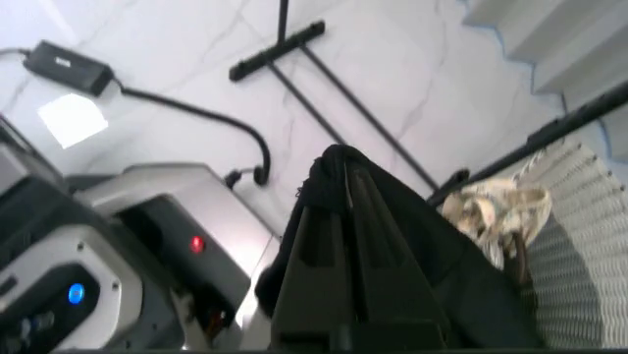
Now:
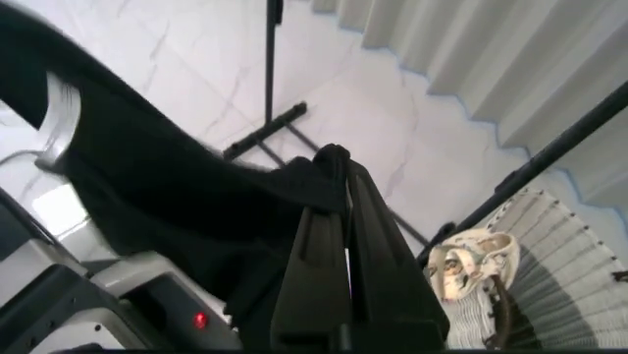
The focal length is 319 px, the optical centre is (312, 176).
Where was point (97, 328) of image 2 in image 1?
[81, 246]
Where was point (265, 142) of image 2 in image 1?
[276, 63]
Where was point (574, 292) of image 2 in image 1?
[587, 253]
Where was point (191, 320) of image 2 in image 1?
[188, 244]
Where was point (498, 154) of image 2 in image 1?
[530, 100]
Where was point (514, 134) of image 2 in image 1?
[552, 79]
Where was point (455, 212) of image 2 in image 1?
[471, 158]
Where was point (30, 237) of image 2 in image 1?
[2, 143]
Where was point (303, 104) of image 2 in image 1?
[321, 24]
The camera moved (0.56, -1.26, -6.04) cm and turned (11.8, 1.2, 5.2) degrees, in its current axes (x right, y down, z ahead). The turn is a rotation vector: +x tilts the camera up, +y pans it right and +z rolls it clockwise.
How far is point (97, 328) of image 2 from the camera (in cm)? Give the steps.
Match in image 1: (81, 246)
Lens distortion: small
With the camera's turn undone = (81, 246) rotated by (-11.8, -1.2, -5.2) degrees = (63, 345)
Disparity in x = 63 - 97 = -34 px
Pixels from centre = 63 - 312 = -249 px
Depth = (focal length * move right - pixels from centre * move ahead) / disparity = (319 * 0.56 - (-249) * (-6.04)) / (-34) = (178.64 - 1503.96) / (-34) = -1325.32 / (-34) = 39.0 cm
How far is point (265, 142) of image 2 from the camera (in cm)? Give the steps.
Match in image 1: (276, 63)
Lens distortion: small
With the camera's turn undone = (276, 63) rotated by (-11.8, -1.2, -5.2) degrees = (264, 136)
Disparity in y = 136 - 142 = -6 px, too small to triangulate
Depth by eye ~ 119.9 cm
